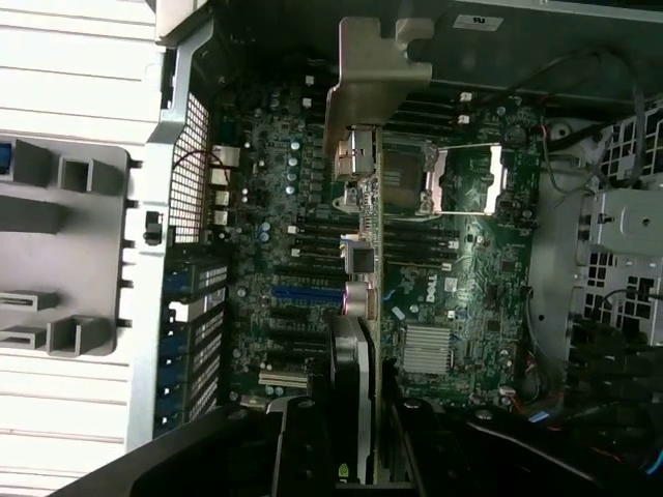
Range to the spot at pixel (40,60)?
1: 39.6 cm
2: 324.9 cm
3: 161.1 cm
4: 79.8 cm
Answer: 1
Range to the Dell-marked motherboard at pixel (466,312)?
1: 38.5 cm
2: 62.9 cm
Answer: 1
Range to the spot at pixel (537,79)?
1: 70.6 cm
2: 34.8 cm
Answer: 2
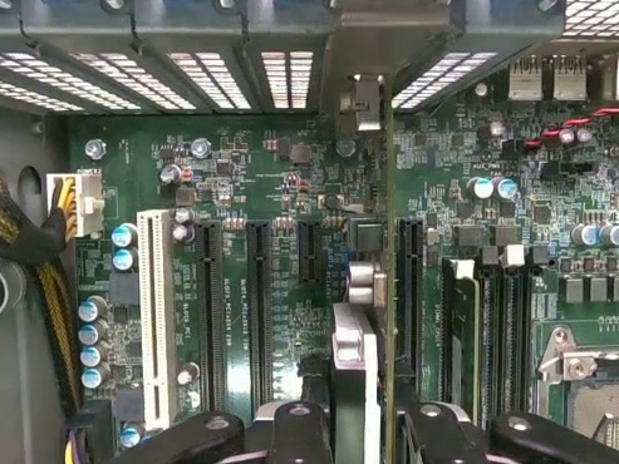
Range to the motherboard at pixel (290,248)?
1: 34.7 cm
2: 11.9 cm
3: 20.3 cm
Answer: 3
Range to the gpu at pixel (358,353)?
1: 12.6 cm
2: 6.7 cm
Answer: 1
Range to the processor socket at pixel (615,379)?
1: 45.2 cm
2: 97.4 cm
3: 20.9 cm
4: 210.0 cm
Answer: 3
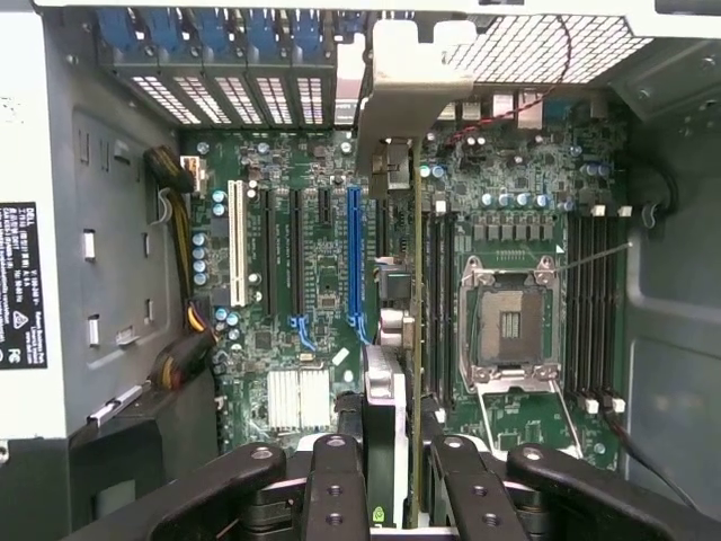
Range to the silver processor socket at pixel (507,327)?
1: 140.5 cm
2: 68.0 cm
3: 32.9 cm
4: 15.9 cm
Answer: 3
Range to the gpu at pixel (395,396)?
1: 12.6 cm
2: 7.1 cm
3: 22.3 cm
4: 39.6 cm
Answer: 1
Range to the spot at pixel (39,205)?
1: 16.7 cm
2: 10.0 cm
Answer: 1
